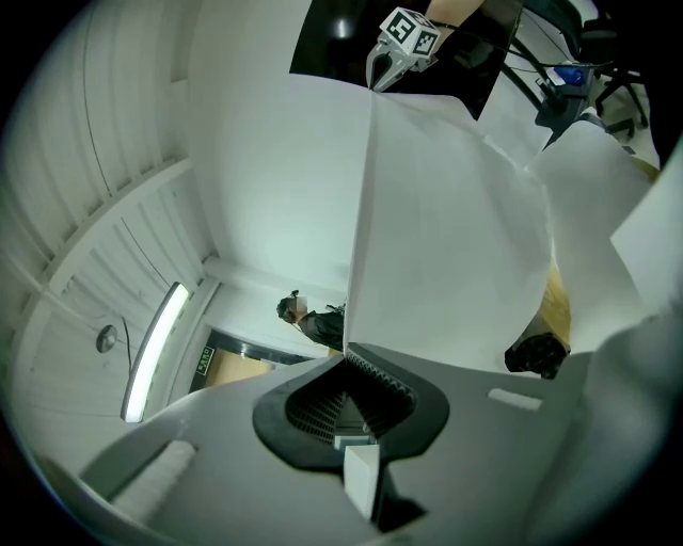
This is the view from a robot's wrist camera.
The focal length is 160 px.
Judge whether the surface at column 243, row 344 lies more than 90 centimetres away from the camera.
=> Yep
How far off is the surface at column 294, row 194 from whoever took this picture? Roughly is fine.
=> 117 centimetres
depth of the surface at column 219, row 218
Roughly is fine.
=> 139 centimetres
